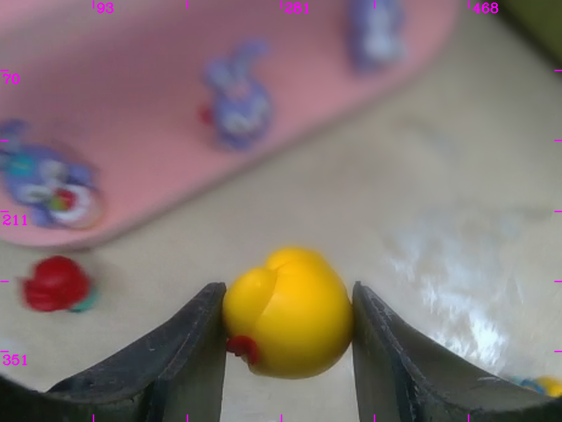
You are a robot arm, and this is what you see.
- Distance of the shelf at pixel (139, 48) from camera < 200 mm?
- No.
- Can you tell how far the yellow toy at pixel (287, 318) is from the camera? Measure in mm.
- Approx. 132 mm.
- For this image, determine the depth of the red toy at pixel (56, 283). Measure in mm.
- Approx. 279 mm.
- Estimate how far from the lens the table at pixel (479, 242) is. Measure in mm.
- Approx. 312 mm.
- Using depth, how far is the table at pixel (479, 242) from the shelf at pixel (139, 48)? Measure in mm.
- Approx. 273 mm.
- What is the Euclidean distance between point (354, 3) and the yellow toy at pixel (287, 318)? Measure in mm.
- Approx. 225 mm.
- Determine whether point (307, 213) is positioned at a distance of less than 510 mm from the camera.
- Yes.
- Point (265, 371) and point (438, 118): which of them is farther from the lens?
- Point (438, 118).
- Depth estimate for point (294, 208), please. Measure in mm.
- Approx. 331 mm.
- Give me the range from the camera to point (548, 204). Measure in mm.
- Approx. 316 mm.
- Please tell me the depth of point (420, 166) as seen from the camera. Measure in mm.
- Approx. 333 mm.
